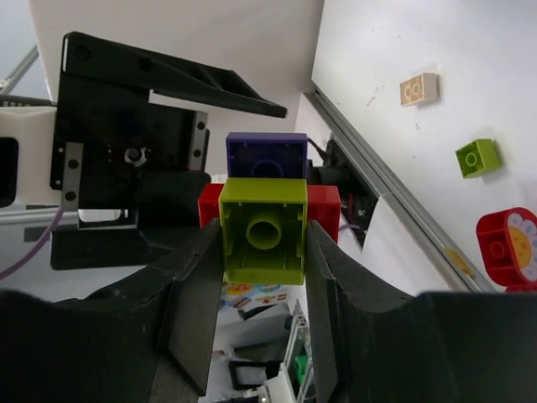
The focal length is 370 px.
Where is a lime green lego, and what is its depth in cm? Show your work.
Location: (262, 210)
Opposite edges: (261, 282), (263, 178)
Span in the image = √((263 - 261)² + (282 - 178)²) = 104 px
Real span ≈ 4.0 cm
Distance = focal length × real span / span in the image = 370 × 4.0 / 104 = 14.2 cm
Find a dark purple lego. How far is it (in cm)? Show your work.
Location: (257, 154)
Opposite edges: (226, 154), (305, 155)
Span in the image = √((305 - 226)² + (155 - 154)²) = 79 px
Real span ≈ 3.1 cm
Distance = focal length × real span / span in the image = 370 × 3.1 / 79 = 14.5 cm
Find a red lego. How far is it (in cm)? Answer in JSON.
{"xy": [519, 247], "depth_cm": 28.6}
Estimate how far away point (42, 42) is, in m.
0.671
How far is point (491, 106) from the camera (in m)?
0.366
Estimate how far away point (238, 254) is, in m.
0.141
